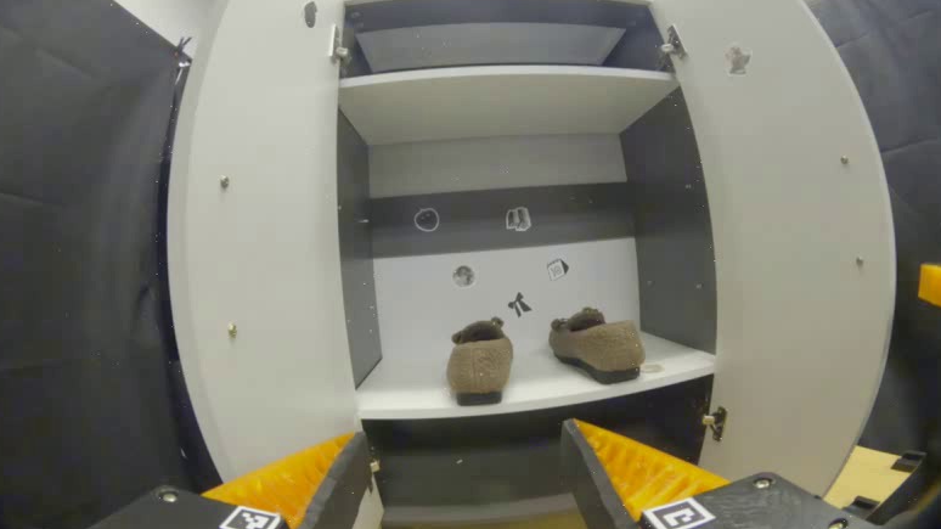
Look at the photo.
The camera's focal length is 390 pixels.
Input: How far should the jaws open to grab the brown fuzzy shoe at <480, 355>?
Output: Roughly 7.4cm.
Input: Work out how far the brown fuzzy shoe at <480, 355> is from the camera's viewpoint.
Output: Roughly 43.2cm.
